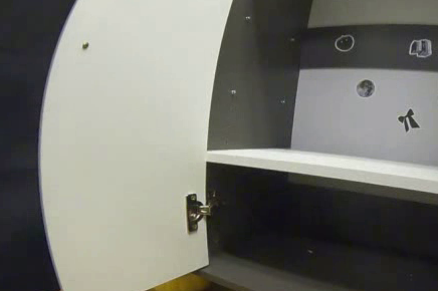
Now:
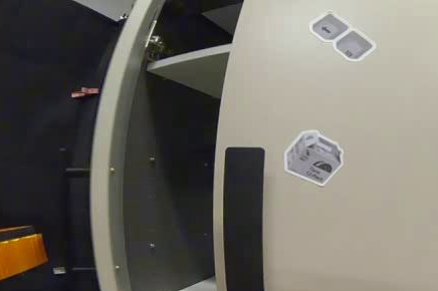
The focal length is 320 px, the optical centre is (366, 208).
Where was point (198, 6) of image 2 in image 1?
out of view
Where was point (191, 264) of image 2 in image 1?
[267, 128]
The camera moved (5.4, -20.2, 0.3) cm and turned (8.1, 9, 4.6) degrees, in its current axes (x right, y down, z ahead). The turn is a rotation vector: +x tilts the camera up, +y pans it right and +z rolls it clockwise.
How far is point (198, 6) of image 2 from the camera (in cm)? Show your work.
Match in image 1: out of view, so can't triangulate
Depth by eye ~ 41.3 cm
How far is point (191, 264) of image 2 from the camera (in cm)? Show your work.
Match in image 1: (267, 128)
Lens distortion: too large to triangulate
Depth by eye ~ 56.3 cm
